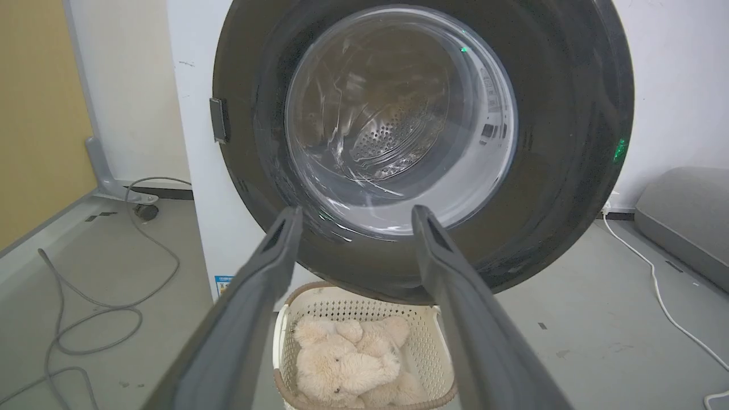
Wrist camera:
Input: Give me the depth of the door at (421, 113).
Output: About 0.499 m.
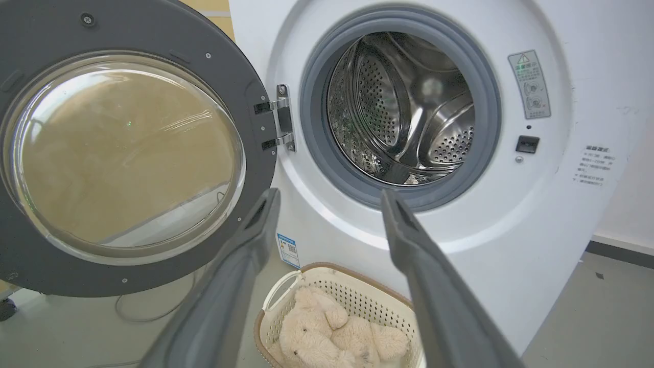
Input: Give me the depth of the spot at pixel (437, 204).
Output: About 0.429 m.
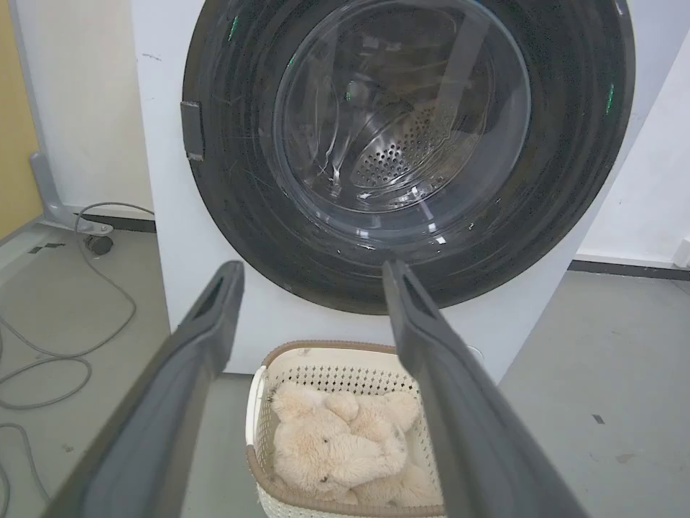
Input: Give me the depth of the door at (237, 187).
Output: About 0.427 m.
